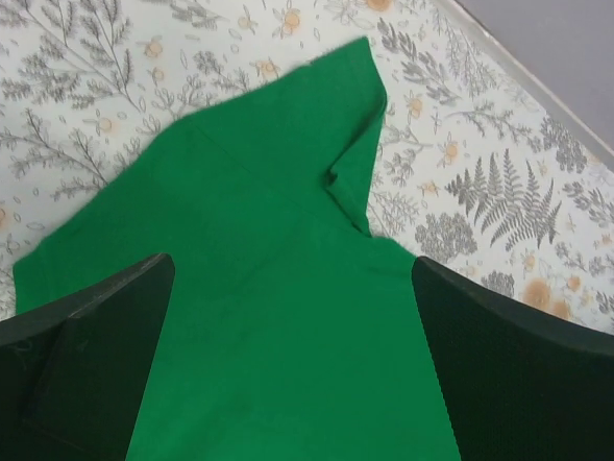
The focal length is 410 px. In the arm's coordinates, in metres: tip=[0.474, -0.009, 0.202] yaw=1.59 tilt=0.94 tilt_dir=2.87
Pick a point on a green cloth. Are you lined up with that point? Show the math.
Green cloth: pixel (293, 357)
Spot straight below the gripper: (209, 239)
Offset right in the image ≈ 0.071 m
Offset up in the image ≈ -0.101 m
Image right, in the arm's axes = (cos(yaw), sin(yaw)) = (cos(1.59), sin(1.59)) = (-0.019, 1.000)
Image up, in the arm's axes = (-sin(yaw), cos(yaw)) = (-1.000, -0.019)
Move = offset right * image right + offset up * image up = 0.071 * (-0.019, 1.000) + (-0.101) * (-1.000, -0.019) = (0.100, 0.073) m
Target = tip + move = (0.474, -0.009) + (0.100, 0.073) = (0.574, 0.064) m
Distance to move = sqrt(0.100^2 + 0.073^2) = 0.124 m
Lined up (within 0.02 m)? 0.124 >= 0.02, so no
